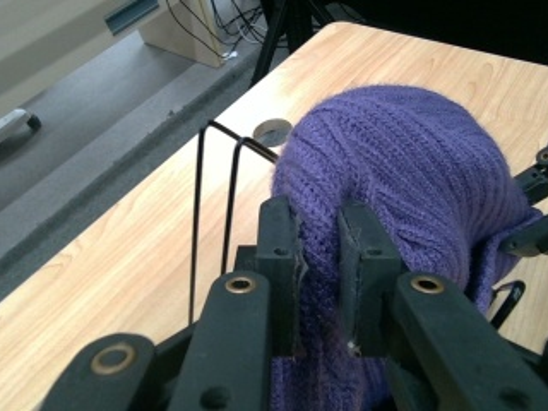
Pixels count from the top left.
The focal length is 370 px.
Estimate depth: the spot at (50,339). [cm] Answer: 33.5 cm.
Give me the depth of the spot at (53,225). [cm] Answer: 126.5 cm.
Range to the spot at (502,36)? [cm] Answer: 118.5 cm.
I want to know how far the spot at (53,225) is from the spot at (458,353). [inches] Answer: 56.8 in.
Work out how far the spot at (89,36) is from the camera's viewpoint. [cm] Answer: 121.4 cm.
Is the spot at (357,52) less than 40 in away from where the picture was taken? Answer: Yes.
